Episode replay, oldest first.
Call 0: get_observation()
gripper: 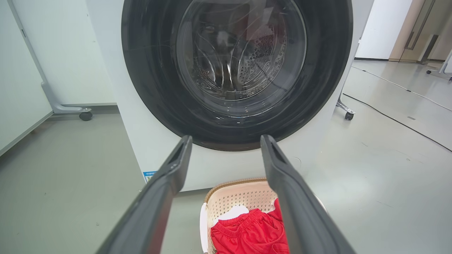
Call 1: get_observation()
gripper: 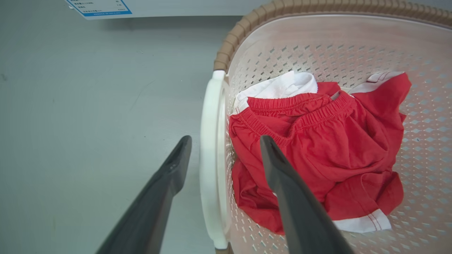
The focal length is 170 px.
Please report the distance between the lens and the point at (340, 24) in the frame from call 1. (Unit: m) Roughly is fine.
0.14 m.
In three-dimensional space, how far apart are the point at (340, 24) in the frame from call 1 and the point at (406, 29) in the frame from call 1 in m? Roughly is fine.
0.06 m.
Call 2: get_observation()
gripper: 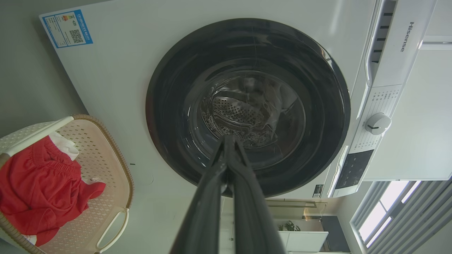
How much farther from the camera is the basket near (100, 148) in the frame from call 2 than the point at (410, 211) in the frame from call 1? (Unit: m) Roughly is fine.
0.21 m.
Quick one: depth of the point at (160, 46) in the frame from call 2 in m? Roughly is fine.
0.36 m.
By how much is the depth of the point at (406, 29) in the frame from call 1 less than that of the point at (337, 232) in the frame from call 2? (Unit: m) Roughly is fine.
3.07 m.
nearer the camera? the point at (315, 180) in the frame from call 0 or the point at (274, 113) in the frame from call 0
The point at (274, 113) in the frame from call 0.
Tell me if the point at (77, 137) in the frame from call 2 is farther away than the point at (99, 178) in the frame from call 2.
No.
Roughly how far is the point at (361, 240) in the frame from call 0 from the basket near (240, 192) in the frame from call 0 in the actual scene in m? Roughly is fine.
0.42 m.
